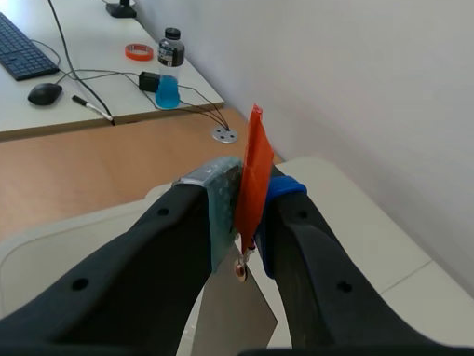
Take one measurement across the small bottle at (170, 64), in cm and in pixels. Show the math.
Real size ≈ 23.0 cm
Opposite edges: (168, 108), (172, 28)
Size in the image = √((172 - 168)² + (108 - 28)²) = 80 px
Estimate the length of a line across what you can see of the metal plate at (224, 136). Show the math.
Real size ≈ 7.4 cm
Opposite edges: (211, 133), (237, 137)
Size in the image = √((237 - 211)² + (137 - 133)²) = 26 px
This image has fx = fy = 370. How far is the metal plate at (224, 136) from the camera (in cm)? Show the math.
Distance from the camera = focal length · real size / size in the image = 370 · 7.4 / 26 = 105.3 cm
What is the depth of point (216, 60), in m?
1.204
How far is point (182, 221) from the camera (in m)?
0.089
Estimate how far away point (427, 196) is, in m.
0.710
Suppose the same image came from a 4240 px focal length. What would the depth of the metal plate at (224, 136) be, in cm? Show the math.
Distance from the camera = focal length · real size / size in the image = 4240 · 7.4 / 26 = 1206.8 cm
